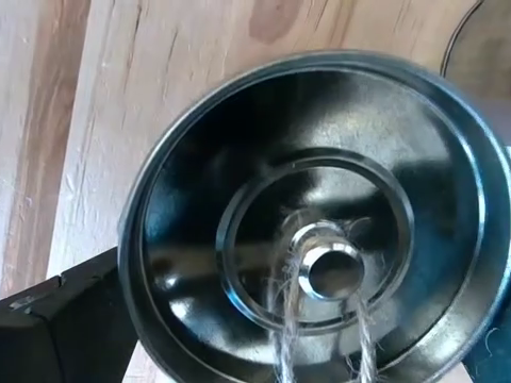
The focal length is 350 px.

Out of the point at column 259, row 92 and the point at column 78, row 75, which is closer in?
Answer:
Of the point at column 259, row 92 and the point at column 78, row 75, the camera is closer to the point at column 259, row 92.
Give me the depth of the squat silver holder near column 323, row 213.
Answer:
The distance between the lens and the squat silver holder near column 323, row 213 is 79 mm.
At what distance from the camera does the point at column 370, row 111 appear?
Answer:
The camera sees the point at column 370, row 111 at a depth of 74 mm.
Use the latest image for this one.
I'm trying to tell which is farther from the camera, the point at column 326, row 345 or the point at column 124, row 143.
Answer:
Of the point at column 326, row 345 and the point at column 124, row 143, the one with the larger depth is the point at column 124, row 143.
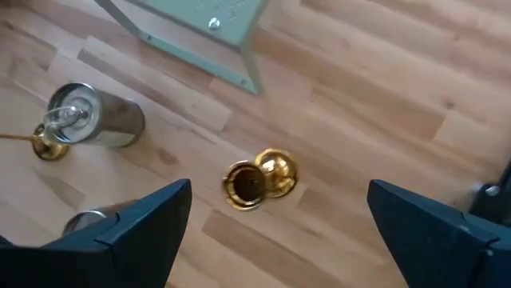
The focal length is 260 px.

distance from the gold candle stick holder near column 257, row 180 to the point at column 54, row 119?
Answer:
A string stretched from the gold candle stick holder near column 257, row 180 to the point at column 54, row 119 would measure 296 mm.
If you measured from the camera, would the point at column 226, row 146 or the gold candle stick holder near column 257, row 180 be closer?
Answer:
Between the point at column 226, row 146 and the gold candle stick holder near column 257, row 180, the one more in the foreground is the gold candle stick holder near column 257, row 180.
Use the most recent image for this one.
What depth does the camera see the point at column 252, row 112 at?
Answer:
The point at column 252, row 112 appears at a camera distance of 373 mm.
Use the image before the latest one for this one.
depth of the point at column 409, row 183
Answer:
The point at column 409, row 183 appears at a camera distance of 79 mm.
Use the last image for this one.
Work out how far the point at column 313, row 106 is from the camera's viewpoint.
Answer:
Looking through the camera, the point at column 313, row 106 is about 360 mm away.
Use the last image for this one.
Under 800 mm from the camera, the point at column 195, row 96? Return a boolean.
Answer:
true
